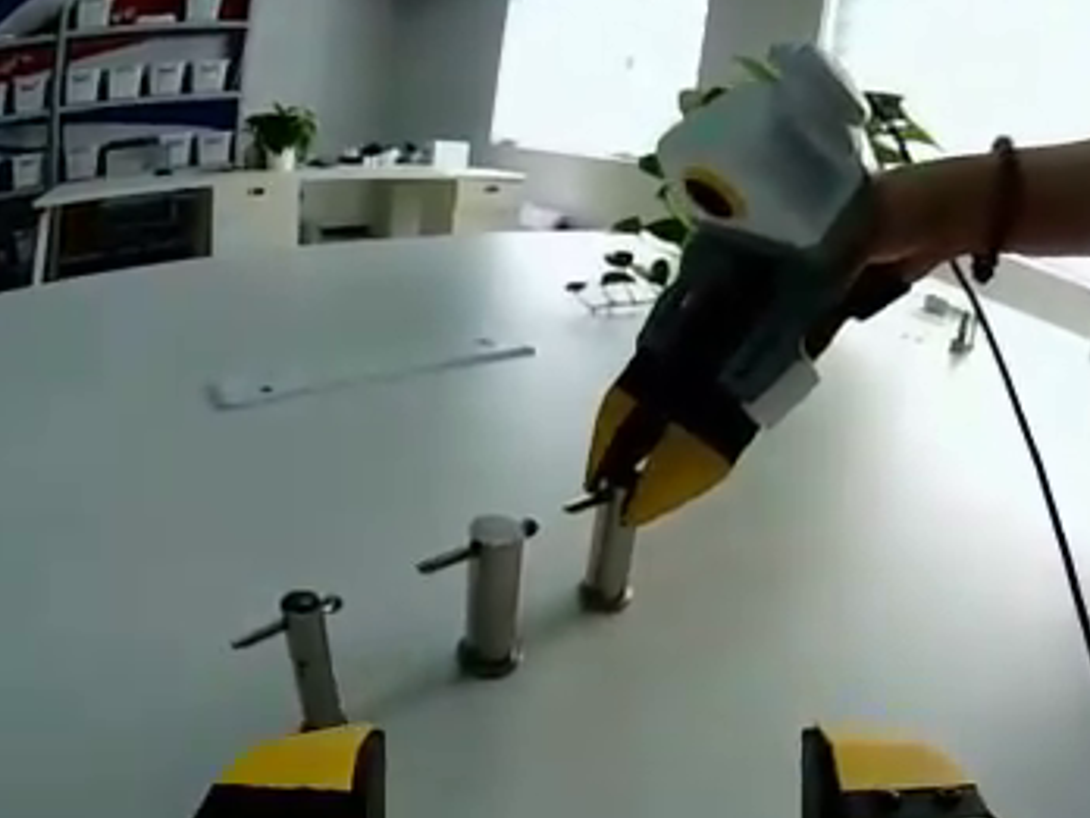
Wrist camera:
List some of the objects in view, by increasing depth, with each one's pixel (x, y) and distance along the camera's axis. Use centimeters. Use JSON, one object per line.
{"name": "metal cylinder", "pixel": [305, 612], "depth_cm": 18.3}
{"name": "metal cylinder", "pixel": [490, 647], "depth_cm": 25.0}
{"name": "metal cylinder", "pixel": [606, 587], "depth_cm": 29.8}
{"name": "white cabinet", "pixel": [252, 214], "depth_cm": 249.8}
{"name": "green potted plant", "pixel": [283, 136], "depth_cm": 282.1}
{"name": "white storage bin", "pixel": [211, 148], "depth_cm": 410.2}

